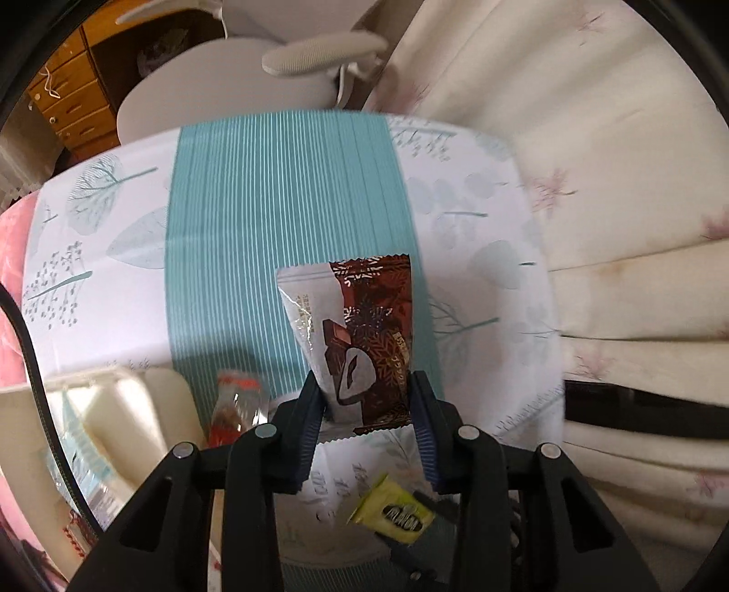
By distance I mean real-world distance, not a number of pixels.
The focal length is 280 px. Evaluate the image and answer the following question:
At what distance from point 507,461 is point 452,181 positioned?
297 mm

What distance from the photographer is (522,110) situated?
0.265 m

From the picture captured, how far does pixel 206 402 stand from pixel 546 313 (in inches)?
15.32

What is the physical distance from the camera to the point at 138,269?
0.184 m

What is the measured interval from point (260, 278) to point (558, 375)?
37.8cm

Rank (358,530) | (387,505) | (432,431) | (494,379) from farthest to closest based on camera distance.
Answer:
(494,379) → (358,530) → (387,505) → (432,431)

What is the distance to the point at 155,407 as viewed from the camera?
10.8 centimetres

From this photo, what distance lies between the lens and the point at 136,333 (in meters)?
0.178

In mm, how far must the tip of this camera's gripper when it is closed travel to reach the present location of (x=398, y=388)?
27

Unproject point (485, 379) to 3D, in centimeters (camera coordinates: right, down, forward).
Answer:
(12.7, 7.4, 26.8)

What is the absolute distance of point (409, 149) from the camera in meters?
0.276

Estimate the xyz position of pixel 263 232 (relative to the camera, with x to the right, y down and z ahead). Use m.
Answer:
(-0.084, -0.064, 0.220)

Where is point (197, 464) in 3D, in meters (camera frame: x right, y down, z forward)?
(-0.048, 0.045, 0.062)

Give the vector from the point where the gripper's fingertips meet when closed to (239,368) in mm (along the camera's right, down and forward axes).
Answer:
(-96, 12, 72)

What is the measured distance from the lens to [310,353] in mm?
102

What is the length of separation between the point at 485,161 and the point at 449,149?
0.194ft

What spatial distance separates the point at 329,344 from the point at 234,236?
0.163m

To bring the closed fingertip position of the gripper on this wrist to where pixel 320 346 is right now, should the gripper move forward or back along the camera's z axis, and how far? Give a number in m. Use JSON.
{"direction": "back", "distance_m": 0.029}

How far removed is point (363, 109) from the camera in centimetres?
55.0

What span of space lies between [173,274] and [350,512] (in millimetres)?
262

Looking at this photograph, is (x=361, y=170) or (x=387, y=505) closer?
(x=387, y=505)

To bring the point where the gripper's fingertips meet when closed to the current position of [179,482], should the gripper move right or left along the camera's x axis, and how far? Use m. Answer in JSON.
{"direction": "left", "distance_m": 0.048}

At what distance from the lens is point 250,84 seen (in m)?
0.415

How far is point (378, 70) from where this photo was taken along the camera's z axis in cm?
41.0

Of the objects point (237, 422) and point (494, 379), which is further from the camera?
point (494, 379)

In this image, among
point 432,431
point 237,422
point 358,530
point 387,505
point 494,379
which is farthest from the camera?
point 494,379

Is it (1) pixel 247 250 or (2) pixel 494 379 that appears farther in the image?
(2) pixel 494 379
